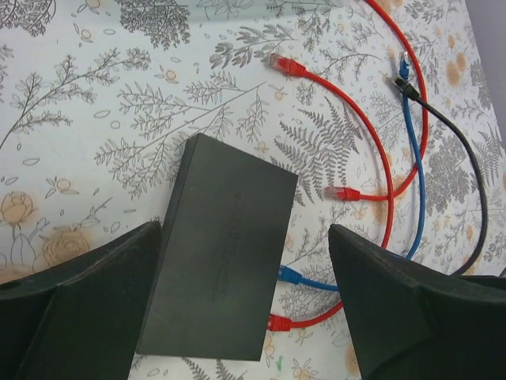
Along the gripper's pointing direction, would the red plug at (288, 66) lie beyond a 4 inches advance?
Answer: yes
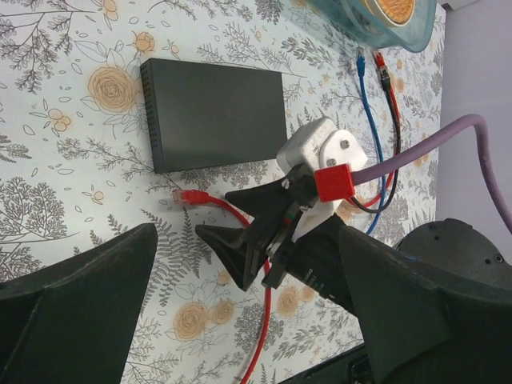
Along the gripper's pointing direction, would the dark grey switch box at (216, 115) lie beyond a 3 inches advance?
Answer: yes
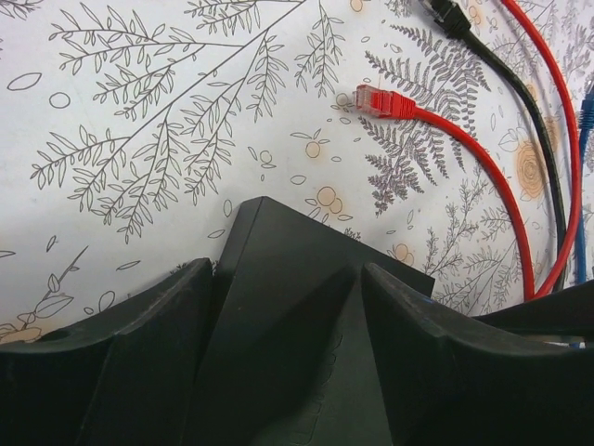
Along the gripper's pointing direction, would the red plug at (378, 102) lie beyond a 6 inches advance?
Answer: no
